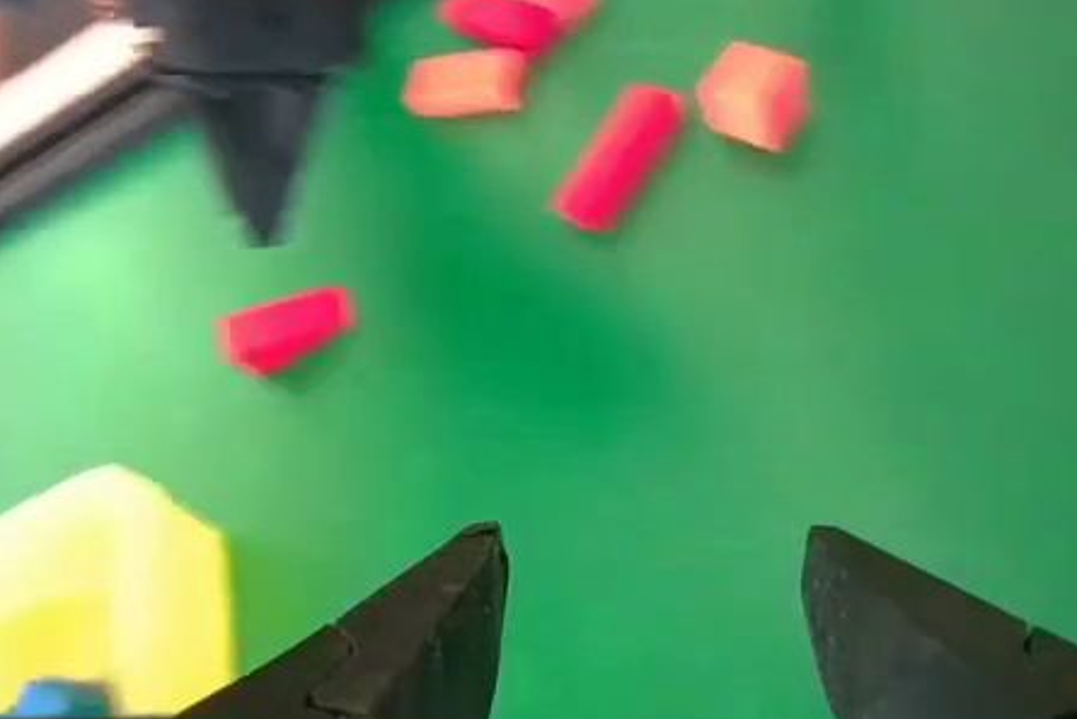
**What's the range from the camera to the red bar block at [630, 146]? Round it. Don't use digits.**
Thirty-eight centimetres.

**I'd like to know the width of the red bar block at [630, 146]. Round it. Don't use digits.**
Three centimetres.

